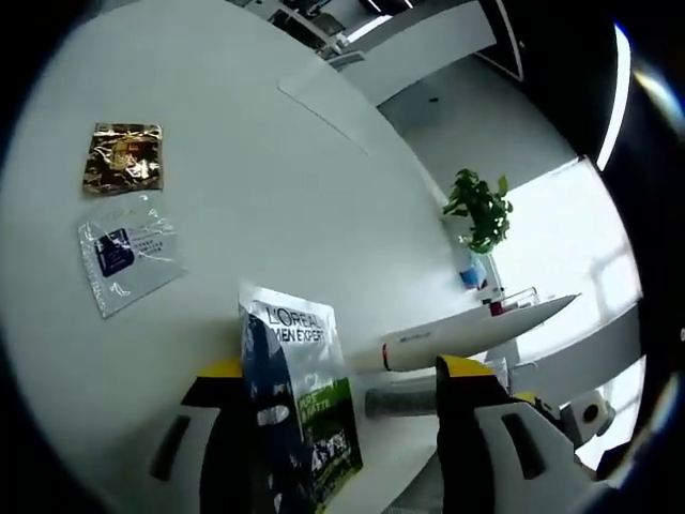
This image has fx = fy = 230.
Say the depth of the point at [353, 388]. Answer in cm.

About 17.4 centimetres.

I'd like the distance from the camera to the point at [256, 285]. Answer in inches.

About 5.8 inches.

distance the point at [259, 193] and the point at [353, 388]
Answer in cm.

About 18.7 centimetres.

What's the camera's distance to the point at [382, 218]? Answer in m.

About 0.366 metres.

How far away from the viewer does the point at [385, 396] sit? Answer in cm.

About 16.4 centimetres.

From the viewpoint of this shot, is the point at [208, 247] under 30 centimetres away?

Yes.

